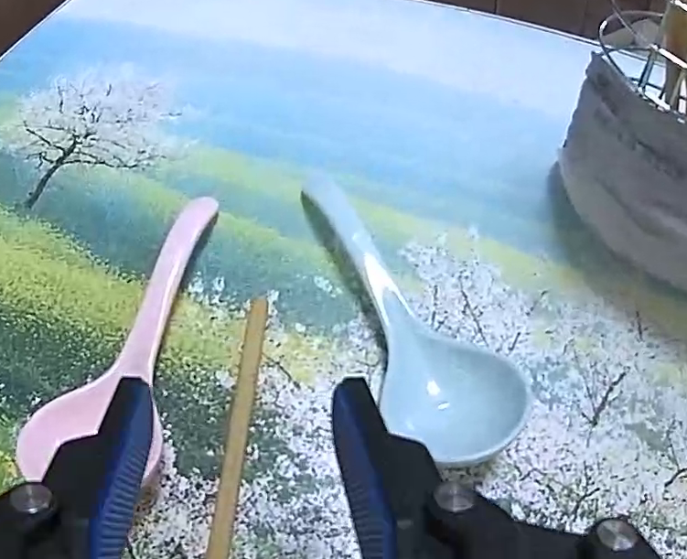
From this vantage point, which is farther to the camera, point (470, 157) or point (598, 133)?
point (470, 157)

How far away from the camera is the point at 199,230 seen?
0.750 ft

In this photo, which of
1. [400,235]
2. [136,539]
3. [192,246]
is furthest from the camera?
[400,235]

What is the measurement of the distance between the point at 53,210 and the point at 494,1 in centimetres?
71.7

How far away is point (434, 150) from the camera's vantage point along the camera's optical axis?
27.4 centimetres

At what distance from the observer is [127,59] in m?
0.320

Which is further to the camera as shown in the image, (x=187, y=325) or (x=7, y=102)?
(x=7, y=102)

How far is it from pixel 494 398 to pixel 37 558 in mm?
148

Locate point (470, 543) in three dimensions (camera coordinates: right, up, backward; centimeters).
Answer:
(1.9, -3.7, -7.1)

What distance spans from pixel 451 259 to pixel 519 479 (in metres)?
0.096

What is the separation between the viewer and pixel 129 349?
0.650ft

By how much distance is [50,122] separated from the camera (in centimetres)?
28.7

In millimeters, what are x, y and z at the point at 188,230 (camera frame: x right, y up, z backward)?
(-64, 20, -226)

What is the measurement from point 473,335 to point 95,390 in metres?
0.144

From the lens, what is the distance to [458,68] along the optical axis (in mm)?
314

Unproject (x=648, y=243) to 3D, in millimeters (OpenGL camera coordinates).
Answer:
(126, 12, -205)

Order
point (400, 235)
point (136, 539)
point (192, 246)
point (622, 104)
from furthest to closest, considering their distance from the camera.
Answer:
point (400, 235)
point (192, 246)
point (622, 104)
point (136, 539)

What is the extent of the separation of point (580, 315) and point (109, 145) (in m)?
0.247

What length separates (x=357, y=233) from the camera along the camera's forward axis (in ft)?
0.751

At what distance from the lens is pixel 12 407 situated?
192mm

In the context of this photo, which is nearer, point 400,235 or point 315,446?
point 315,446

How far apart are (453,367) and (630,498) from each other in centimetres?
8.8

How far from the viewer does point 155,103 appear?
294mm
